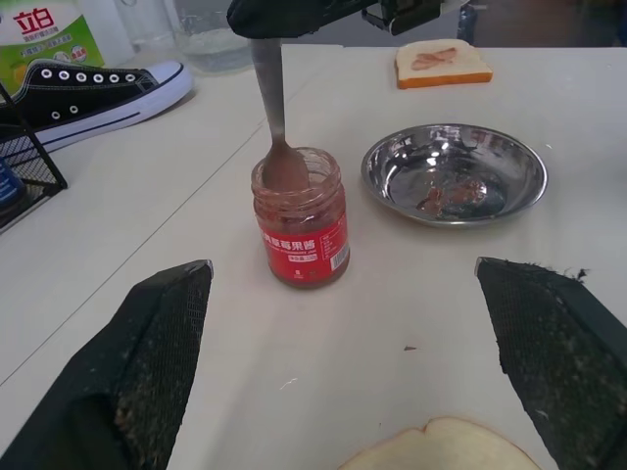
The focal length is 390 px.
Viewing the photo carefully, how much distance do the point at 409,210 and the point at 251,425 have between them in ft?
0.580

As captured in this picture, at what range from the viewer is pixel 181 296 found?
0.081 metres

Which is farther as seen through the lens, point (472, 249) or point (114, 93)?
point (114, 93)

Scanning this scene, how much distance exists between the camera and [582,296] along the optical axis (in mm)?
70

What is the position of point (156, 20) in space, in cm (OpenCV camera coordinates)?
(-31.6, -44.4, 77.4)

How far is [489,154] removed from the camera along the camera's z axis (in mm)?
323

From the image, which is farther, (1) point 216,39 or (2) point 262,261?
(1) point 216,39

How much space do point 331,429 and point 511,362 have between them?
5.11 inches

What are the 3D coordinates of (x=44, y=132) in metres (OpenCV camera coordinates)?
(-0.320, -0.127, 0.456)

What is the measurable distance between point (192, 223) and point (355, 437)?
0.217m

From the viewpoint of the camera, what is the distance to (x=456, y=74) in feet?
1.557

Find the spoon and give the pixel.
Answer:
[272,118]

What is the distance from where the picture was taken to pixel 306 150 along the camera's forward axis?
0.233 metres

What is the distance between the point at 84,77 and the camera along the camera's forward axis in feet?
1.541

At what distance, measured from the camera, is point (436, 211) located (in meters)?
0.295

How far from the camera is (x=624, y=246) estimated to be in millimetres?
255

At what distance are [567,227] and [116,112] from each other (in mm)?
505
